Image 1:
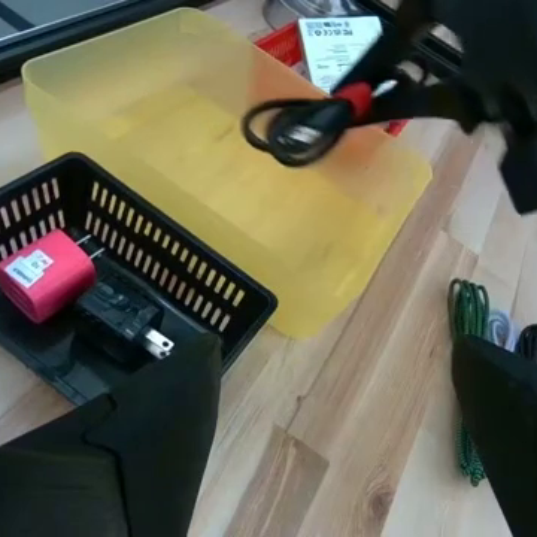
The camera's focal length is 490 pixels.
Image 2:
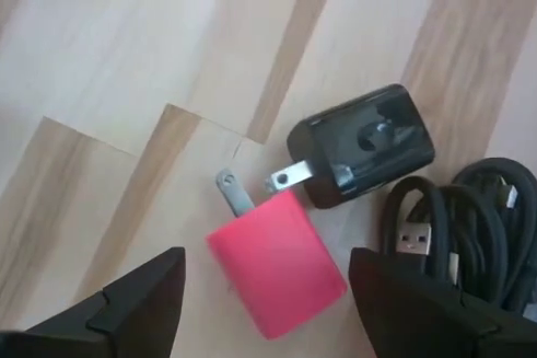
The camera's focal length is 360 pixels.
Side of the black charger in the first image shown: left.
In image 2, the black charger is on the right.
